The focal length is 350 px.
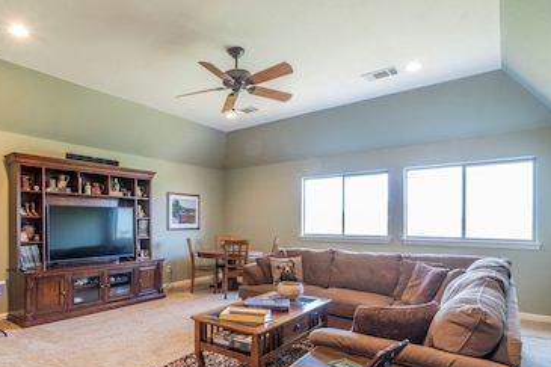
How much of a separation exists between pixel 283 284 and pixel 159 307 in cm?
262

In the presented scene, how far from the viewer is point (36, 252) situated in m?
4.26

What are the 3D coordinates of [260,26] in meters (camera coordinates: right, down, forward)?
(-0.18, -1.41, 3.40)

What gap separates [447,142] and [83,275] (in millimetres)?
5705

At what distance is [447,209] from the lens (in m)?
5.80

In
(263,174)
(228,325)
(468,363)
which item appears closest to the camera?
(468,363)

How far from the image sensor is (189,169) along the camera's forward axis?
7.21m

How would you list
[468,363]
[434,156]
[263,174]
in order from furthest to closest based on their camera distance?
[263,174] > [434,156] > [468,363]

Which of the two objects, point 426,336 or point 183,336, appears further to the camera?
point 183,336

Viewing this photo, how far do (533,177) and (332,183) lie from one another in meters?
2.87

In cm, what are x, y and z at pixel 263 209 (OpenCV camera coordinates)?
(-32, 59, 743)

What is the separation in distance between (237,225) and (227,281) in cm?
194

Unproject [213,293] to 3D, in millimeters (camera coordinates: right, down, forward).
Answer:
(-1175, 2048, 6143)

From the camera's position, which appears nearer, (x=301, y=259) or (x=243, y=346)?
(x=243, y=346)

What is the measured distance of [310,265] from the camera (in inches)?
185

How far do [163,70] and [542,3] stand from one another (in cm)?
345

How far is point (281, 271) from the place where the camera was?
441cm

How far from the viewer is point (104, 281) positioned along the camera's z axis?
15.6ft

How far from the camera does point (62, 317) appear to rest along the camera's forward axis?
410cm

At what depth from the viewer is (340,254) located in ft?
15.4

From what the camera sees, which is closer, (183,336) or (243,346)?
(243,346)

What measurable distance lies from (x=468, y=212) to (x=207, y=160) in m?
4.80

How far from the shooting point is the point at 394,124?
19.0ft
